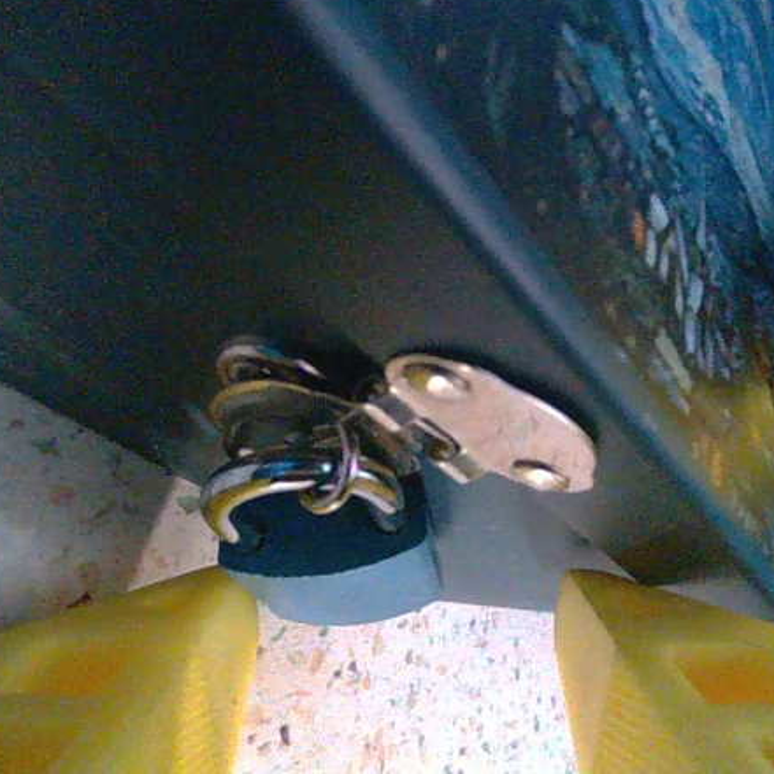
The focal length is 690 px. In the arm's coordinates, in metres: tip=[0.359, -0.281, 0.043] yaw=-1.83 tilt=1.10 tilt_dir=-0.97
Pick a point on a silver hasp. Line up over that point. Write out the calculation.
Silver hasp: at (499, 444)
Spot straight below the gripper: (405, 602)
Gap right in the image ≈ -0.028 m, after correcting for the viewing angle (in raw pixels, the point is right of the landing spot)
Gap up in the image ≈ 0.016 m
Image right, in the arm's axes = (cos(yaw), sin(yaw)) = (cos(-1.83), sin(-1.83)) = (-0.256, -0.967)
Image up, in the arm's axes = (-sin(yaw), cos(yaw)) = (0.967, -0.256)
Move = gap right · image right + gap up · image up = -0.028 · (-0.256, -0.967) + 0.016 · (0.967, -0.256) = (0.023, 0.023) m
Goal = tip + move = (0.359, -0.281) + (0.023, 0.023) = (0.382, -0.258) m
Length of the move = √(0.023² + 0.023²) = 0.033 m
Lined up already (within 0.02 m)? 0.033 ≥ 0.02, so no
